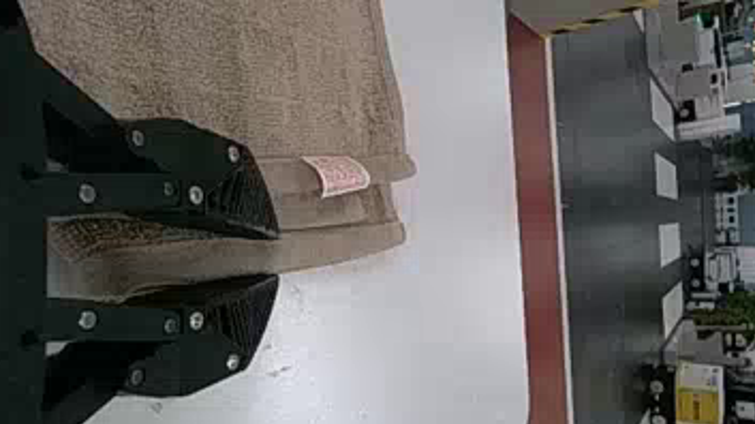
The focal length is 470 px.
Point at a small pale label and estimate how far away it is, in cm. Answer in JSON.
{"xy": [343, 176], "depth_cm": 22.5}
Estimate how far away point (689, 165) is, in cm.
875.3
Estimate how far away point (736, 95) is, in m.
11.860
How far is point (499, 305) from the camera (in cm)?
40.3
